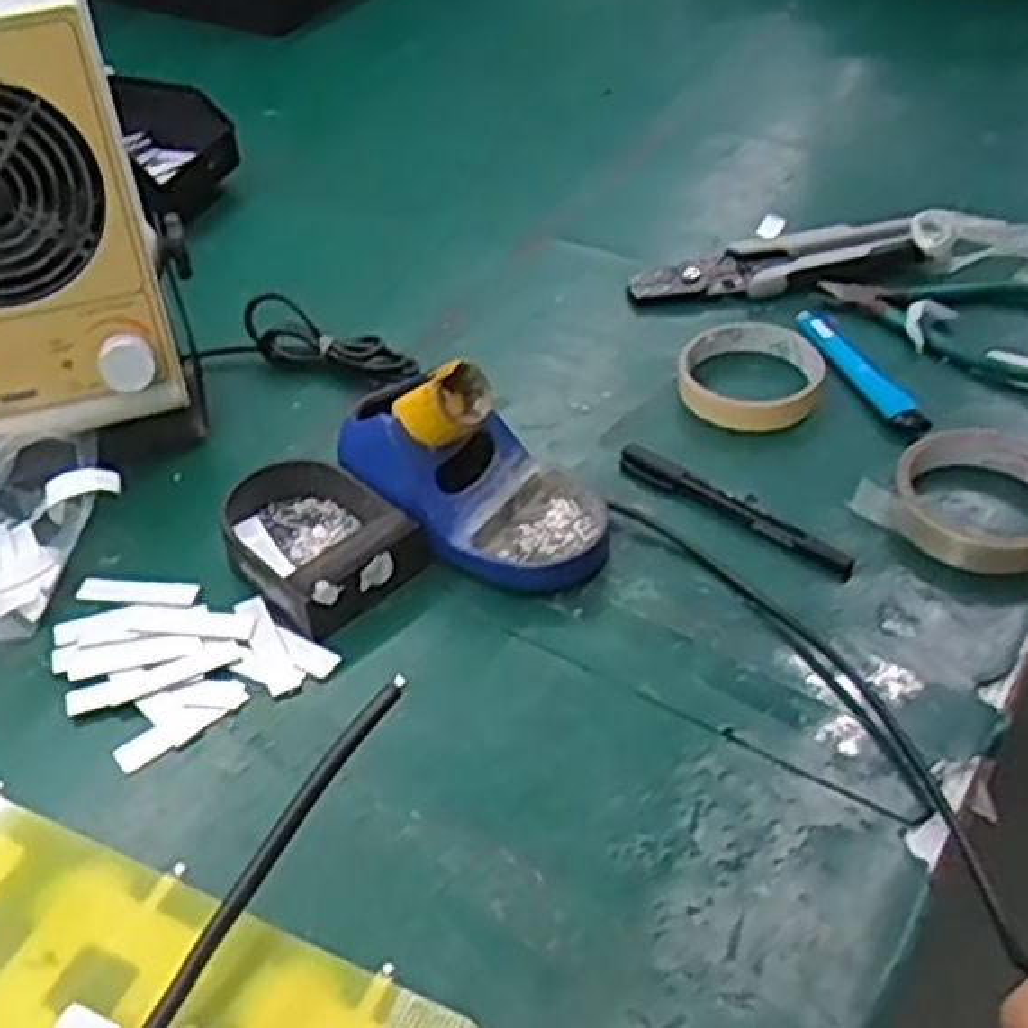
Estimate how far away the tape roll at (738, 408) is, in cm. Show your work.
Opposite edges: (676, 376), (826, 376)
Physical size ≈ 8.8 cm
Size in pixels = 826 - 676 = 150 px
Focal length ≈ 1160 px
Distance from the camera = focal length × physical size / size in pixels = 1160 × 8.8 / 150 = 68.1 cm
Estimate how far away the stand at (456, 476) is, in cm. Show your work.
Opposite edges: (382, 390), (578, 586)
Physical size ≈ 14.3 cm
Size in pixels = √((578 - 382)² + (586 - 390)²) = 277 px
Distance from the camera = focal length × physical size / size in pixels = 1160 × 14.3 / 277 = 59.9 cm
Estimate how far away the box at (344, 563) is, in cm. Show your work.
Opposite edges: (255, 469), (377, 602)
Physical size ≈ 9.4 cm
Size in pixels = √((377 - 255)² + (602 - 469)²) = 180 px
Distance from the camera = focal length × physical size / size in pixels = 1160 × 9.4 / 180 = 60.6 cm
